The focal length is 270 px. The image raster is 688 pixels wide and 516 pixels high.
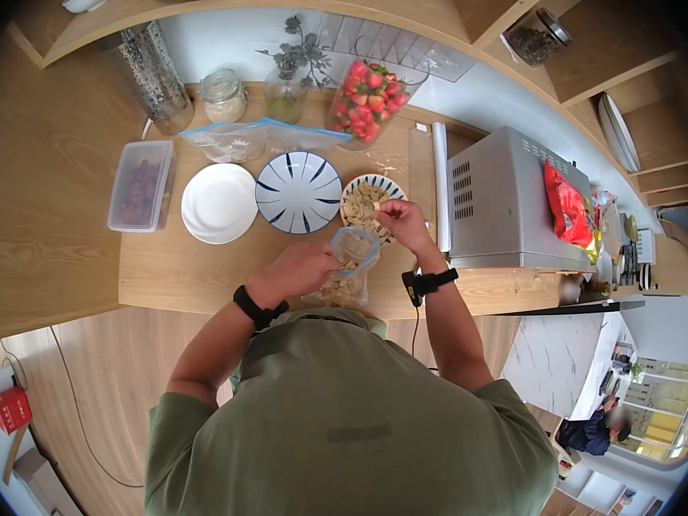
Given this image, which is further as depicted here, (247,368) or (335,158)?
(335,158)

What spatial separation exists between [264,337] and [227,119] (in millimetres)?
503

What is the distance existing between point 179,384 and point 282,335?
0.188 meters

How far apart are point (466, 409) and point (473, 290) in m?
0.559

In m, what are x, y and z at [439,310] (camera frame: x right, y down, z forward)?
(0.171, 0.092, 0.443)

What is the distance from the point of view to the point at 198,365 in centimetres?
31.8

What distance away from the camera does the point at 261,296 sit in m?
0.374

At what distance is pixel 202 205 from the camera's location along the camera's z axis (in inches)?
21.27

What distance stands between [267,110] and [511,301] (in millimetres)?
950

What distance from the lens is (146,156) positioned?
51.3 centimetres

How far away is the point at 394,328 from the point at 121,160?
62.64 inches

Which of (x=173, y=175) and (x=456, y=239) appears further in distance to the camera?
(x=456, y=239)

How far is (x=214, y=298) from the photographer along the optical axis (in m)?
0.549

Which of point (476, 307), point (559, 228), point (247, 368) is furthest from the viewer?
point (476, 307)

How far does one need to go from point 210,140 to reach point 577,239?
829 mm

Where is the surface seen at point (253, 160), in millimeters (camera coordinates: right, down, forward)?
(-218, -237, 587)

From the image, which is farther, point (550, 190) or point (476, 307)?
point (476, 307)

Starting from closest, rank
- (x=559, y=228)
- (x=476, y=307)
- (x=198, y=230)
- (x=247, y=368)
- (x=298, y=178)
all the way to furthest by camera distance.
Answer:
(x=247, y=368) < (x=559, y=228) < (x=198, y=230) < (x=298, y=178) < (x=476, y=307)

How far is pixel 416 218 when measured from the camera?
47.6cm

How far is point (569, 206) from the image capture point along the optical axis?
16.74 inches

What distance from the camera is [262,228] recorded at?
0.567 meters

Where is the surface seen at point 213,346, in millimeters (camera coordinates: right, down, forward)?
(-186, 126, 330)

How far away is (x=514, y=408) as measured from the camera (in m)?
0.244
